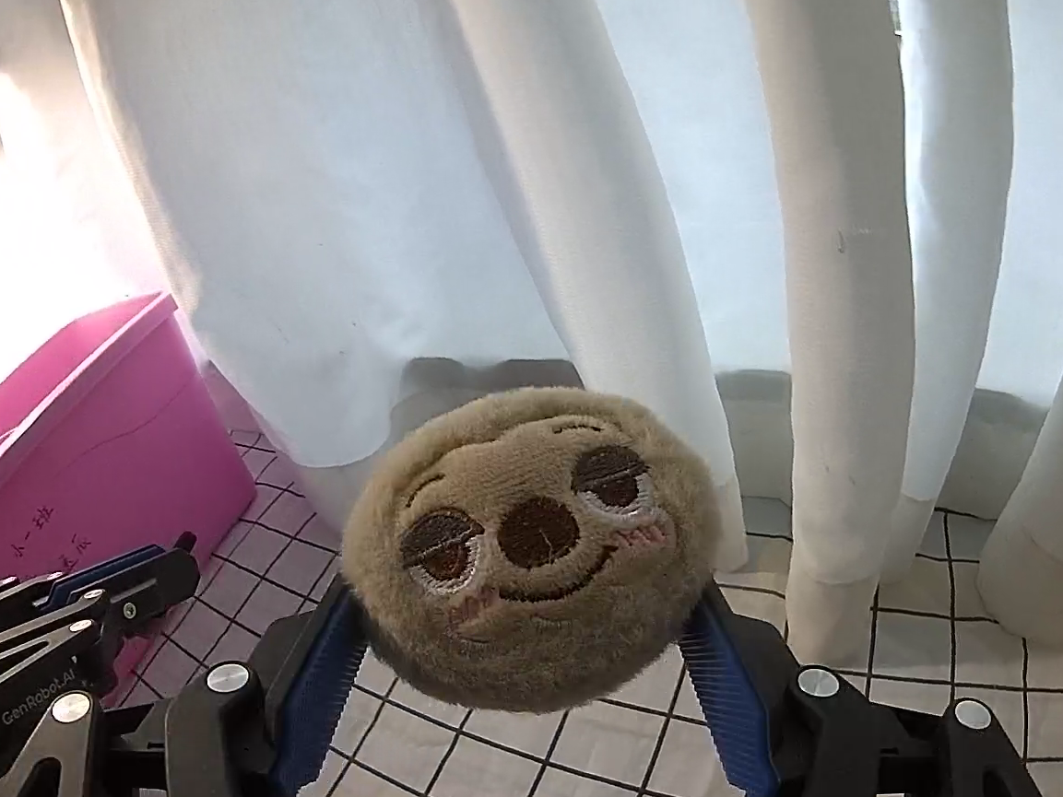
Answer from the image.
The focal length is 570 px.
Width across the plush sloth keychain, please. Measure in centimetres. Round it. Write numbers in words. Seven centimetres.
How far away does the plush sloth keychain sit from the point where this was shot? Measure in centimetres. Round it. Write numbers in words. Ten centimetres.
